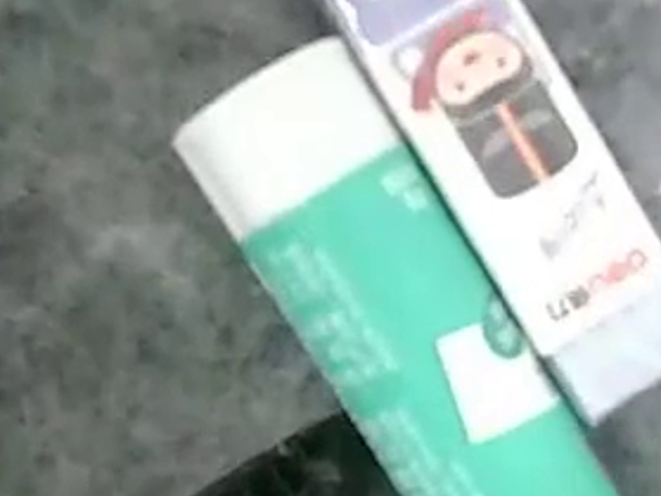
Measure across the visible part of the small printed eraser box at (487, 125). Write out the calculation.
True size ≈ 1.7 cm
Edges: (425, 163), (565, 78)
Apparent size = sqrt((565 - 425)^2 + (163 - 78)^2) = 164 px
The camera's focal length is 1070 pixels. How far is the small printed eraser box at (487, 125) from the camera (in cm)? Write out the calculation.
Distance from the camera = focal length * true size / apparent size = 1070 * 1.7 / 164 = 11.1 cm
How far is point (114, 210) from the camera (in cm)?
11.6
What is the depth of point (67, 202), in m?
0.115
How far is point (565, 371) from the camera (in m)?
0.110
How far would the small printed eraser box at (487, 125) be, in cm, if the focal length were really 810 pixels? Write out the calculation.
Distance from the camera = focal length * true size / apparent size = 810 * 1.7 / 164 = 8.4 cm
